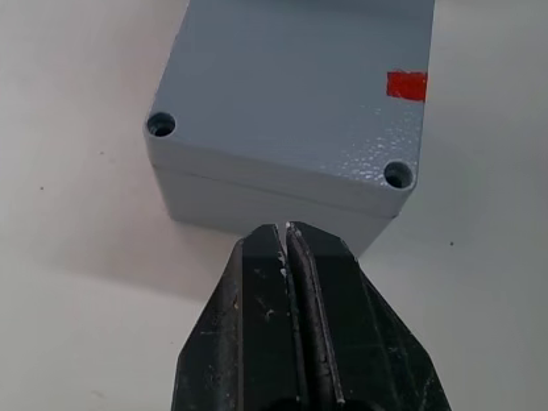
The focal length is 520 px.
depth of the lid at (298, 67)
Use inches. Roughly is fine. 6 in
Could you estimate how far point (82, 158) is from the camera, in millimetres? 189 mm
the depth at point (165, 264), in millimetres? 176 mm
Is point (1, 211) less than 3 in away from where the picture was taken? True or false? false
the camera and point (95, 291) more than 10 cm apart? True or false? true
